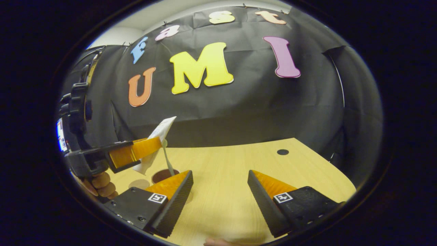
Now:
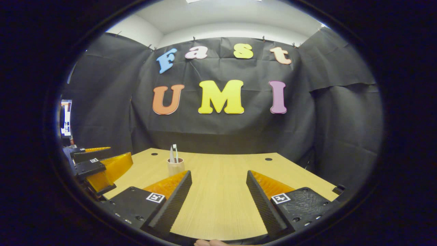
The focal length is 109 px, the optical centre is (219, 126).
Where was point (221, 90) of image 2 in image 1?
[196, 59]
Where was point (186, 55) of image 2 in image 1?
[156, 38]
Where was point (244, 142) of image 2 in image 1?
[243, 127]
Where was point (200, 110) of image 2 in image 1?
[174, 90]
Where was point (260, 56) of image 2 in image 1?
[244, 19]
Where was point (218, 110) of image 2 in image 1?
[196, 85]
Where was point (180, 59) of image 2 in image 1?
[151, 44]
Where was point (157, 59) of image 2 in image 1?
[131, 52]
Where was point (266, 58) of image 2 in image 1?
[254, 20]
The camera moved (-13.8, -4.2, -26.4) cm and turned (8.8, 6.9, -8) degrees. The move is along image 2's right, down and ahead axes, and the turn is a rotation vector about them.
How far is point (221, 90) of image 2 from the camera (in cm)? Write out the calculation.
In image 1: (196, 59)
Lens distortion: too large to triangulate
Depth by eye ≈ 78.2 cm
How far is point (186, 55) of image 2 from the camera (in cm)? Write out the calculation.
In image 1: (156, 38)
Lens distortion: too large to triangulate
Depth by eye ≈ 79.6 cm
